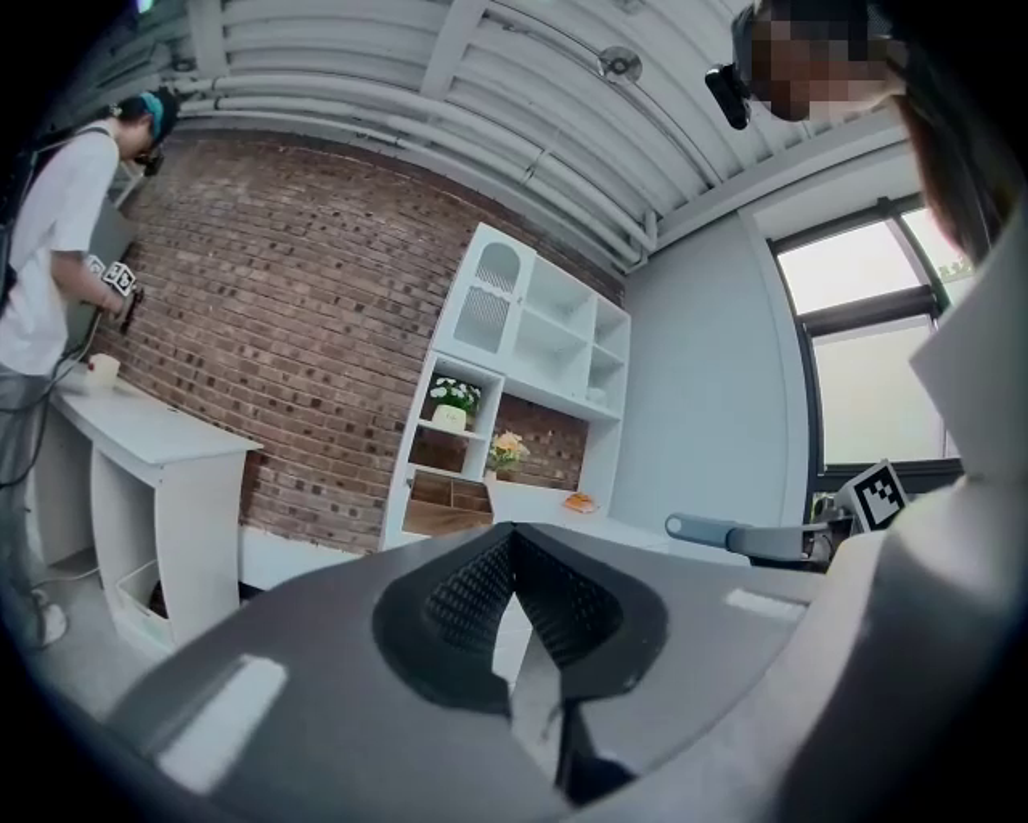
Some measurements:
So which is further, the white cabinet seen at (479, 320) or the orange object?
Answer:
the orange object
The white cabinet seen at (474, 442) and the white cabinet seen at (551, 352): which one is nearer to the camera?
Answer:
the white cabinet seen at (474, 442)
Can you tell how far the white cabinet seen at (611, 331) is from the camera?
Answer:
57.0 in
